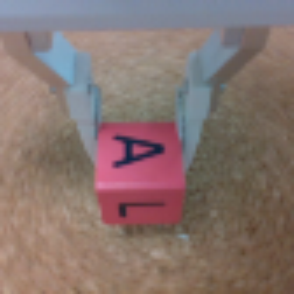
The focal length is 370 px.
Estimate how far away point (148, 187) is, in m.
0.154
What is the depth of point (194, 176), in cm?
21.2
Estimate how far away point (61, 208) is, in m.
0.200
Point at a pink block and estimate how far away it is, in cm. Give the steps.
Position in the image: (141, 176)
Edge pixels: (96, 173), (183, 173)
Size in pixels = 183 - 96 = 87 px
Actual size ≈ 3.7 cm
Distance = focal length * actual size / size in pixels = 370 * 3.7 / 87 = 15.7 cm
